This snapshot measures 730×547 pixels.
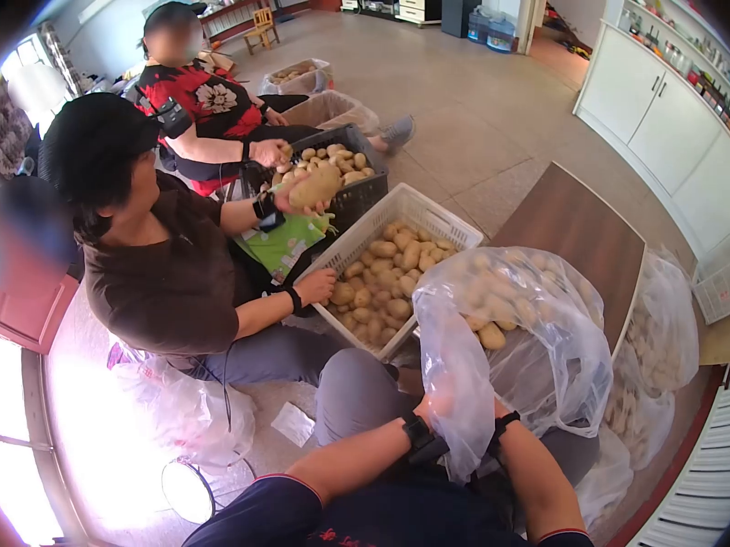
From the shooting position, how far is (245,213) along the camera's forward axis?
635 mm

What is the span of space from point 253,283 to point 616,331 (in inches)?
44.95

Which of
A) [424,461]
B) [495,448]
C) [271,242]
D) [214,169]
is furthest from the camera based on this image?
[214,169]

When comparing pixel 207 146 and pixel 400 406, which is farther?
pixel 207 146

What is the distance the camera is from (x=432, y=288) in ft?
1.900

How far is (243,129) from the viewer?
2.943 ft

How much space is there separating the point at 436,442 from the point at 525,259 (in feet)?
1.718

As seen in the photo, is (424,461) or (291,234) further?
(291,234)

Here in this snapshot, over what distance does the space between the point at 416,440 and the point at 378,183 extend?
0.772 metres

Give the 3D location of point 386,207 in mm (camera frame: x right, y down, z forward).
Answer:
(68, -212, 890)

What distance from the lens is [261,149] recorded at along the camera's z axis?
2.763ft

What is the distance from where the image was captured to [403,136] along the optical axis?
116.1cm

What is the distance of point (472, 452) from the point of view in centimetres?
35.2

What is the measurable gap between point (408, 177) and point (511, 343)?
88.9cm

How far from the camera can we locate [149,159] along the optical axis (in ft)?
1.047

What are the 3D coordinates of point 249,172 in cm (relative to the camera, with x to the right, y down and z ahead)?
(-45.4, -40.3, 98.8)

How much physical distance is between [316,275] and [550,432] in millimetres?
704

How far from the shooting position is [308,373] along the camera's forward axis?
534 mm

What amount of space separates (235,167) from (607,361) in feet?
5.163

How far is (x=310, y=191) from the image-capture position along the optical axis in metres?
0.599

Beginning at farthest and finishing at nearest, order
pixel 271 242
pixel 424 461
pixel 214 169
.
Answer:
pixel 214 169 → pixel 271 242 → pixel 424 461

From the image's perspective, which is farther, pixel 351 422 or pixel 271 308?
pixel 271 308

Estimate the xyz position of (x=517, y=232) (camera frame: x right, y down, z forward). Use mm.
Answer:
(475, -133, 782)
